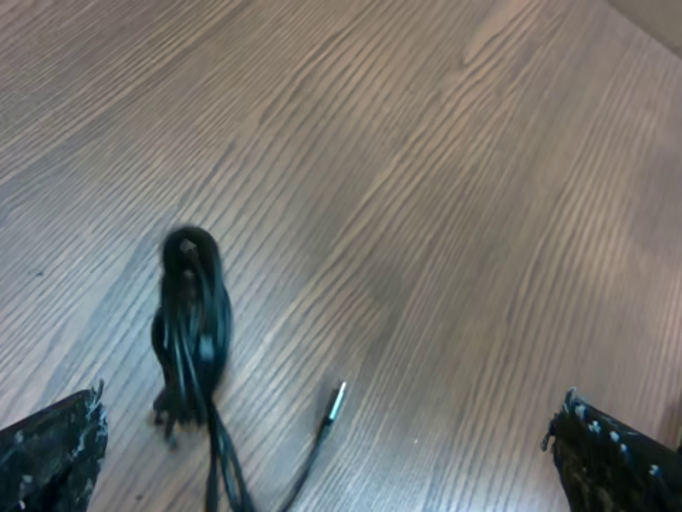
Determine whether the small metal plug located at <336, 403> is positioned at a distance of less than 0.2 m from the camera.
no
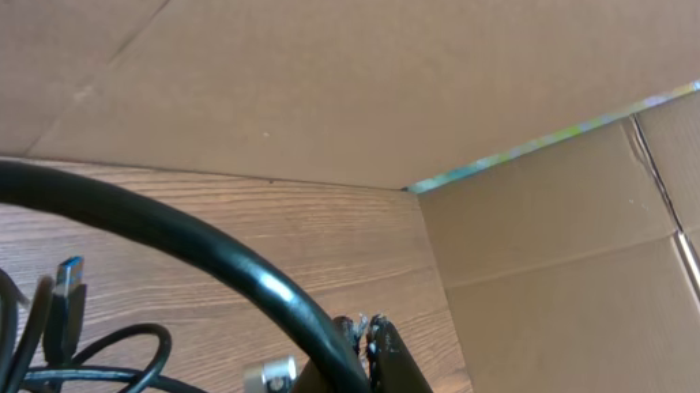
Determine whether the surface at <436, 48> is positioned at a distance of less than 1 m from the camera.
yes
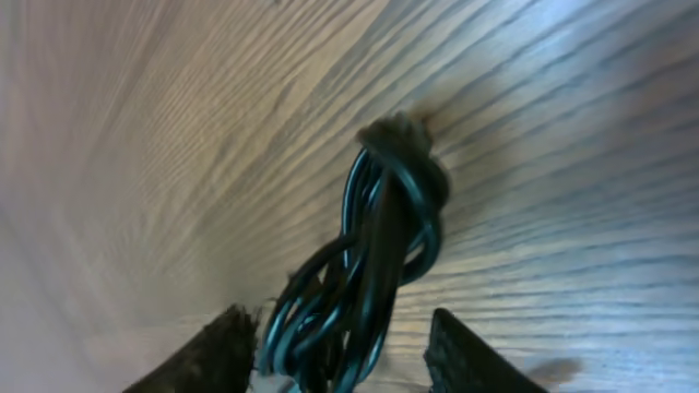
Determine whether the surface at <111, 298> is positioned at a distance of less than 0.27 m from the camera.
no
